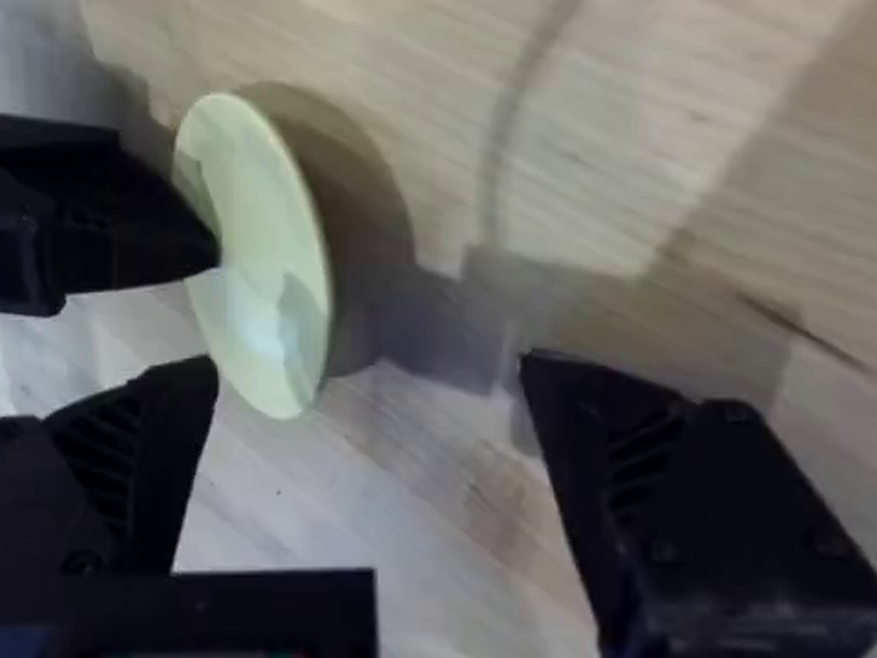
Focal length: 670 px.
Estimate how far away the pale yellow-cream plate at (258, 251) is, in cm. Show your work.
Physical size ≈ 11.3 cm
Edge pixels: (227, 93), (281, 419)
Size in pixels = √((281 - 227)² + (419 - 93)²) = 330 px
Distance = focal length · physical size / size in pixels = 670 · 11.3 / 330 = 22.9 cm
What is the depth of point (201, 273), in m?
0.27
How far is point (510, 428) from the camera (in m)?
0.23
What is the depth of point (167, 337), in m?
0.32
